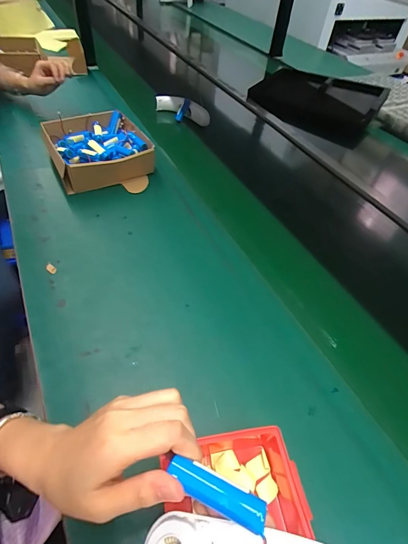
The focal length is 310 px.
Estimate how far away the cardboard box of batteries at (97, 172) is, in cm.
80.0
